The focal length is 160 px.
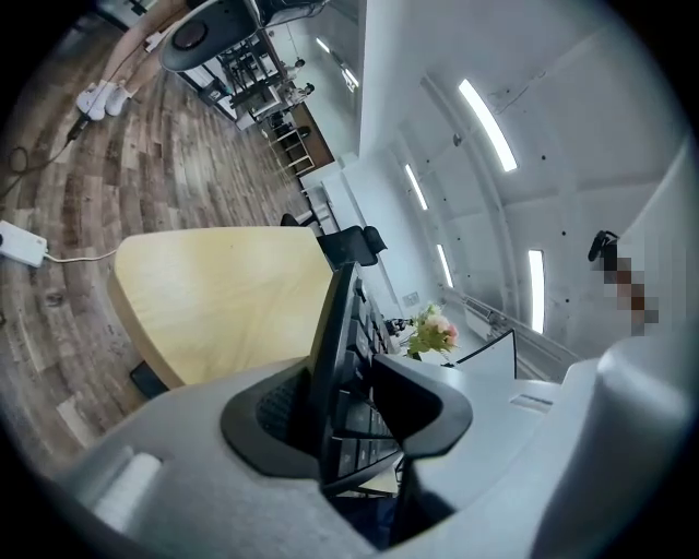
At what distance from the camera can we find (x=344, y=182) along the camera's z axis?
476.7 centimetres

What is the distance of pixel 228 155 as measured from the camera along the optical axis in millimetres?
1368

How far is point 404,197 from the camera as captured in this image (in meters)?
4.698

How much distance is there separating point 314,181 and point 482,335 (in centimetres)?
656.8

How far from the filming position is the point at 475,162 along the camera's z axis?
2194 mm

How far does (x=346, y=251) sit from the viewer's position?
63.27 inches

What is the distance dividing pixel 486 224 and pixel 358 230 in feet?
9.453

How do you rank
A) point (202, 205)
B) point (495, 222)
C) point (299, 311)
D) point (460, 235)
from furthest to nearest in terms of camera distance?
point (460, 235) > point (495, 222) > point (202, 205) > point (299, 311)

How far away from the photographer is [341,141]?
4.411 meters

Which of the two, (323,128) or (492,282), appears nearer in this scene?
(492,282)

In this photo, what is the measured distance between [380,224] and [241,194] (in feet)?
13.576

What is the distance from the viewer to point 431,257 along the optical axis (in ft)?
16.318

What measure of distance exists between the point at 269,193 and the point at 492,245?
166.13 inches

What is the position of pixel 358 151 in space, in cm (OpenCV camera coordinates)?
(29.3, -384.1, 426.6)

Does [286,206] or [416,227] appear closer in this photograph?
[286,206]

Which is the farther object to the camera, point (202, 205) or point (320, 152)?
point (320, 152)

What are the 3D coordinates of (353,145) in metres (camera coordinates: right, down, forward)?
(0.136, -4.251, 4.462)

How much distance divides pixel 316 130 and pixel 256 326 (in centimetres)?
661.3

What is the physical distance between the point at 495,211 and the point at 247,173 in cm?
403.9

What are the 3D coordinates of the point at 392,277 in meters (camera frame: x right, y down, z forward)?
(1.385, -0.003, 5.145)

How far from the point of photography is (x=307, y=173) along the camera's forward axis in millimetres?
4743

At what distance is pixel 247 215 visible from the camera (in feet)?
4.705

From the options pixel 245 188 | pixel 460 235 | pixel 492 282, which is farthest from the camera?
pixel 460 235
